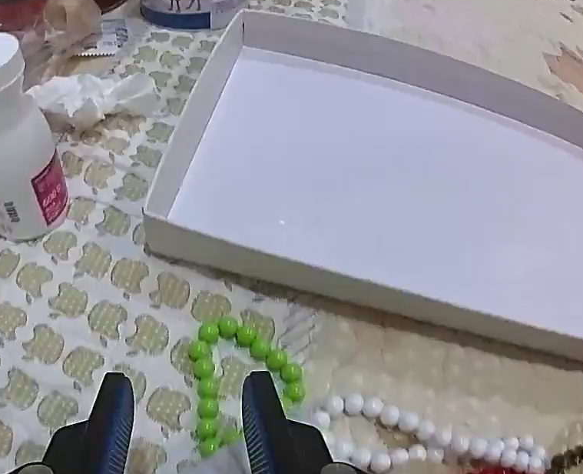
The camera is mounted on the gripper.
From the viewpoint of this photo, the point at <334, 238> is 25.9 centimetres away.
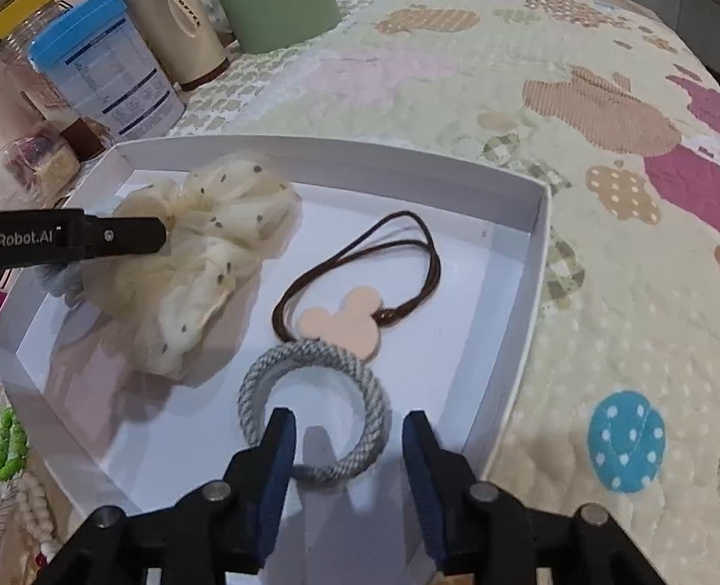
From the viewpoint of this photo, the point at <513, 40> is 28.0 centimetres away.
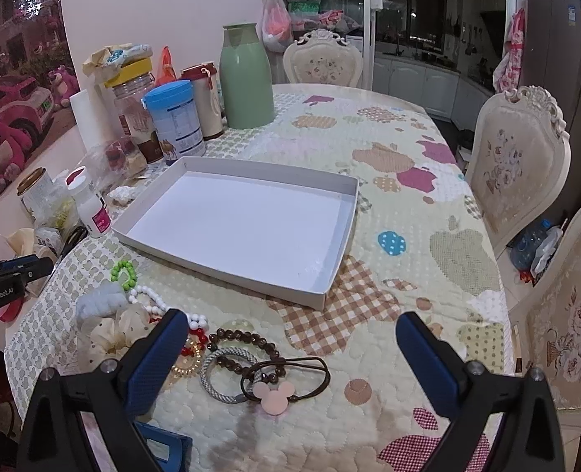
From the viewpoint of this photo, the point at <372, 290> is 27.3 centimetres away.
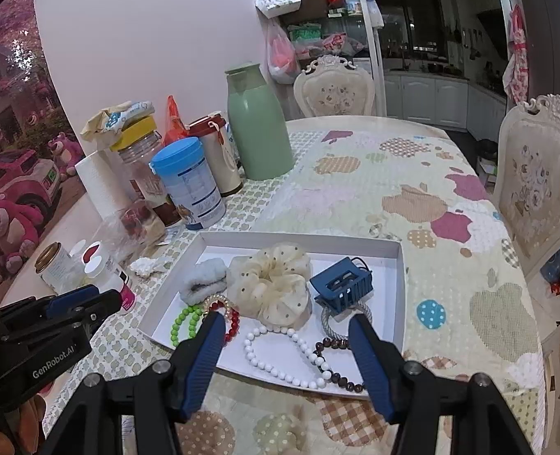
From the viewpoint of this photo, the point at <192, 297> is 32.9 centimetres away.
